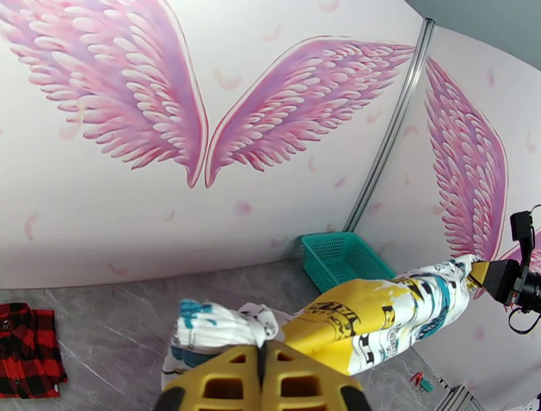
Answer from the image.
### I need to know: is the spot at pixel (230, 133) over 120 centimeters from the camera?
No

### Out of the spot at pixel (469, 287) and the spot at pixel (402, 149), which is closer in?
The closer one is the spot at pixel (469, 287).

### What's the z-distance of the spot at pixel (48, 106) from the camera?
Maybe 36.4 centimeters.

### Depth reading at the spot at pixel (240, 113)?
It's 58.2 centimeters away.

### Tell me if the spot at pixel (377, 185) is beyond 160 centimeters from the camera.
No

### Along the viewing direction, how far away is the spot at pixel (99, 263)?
Looks like 60.4 centimeters.

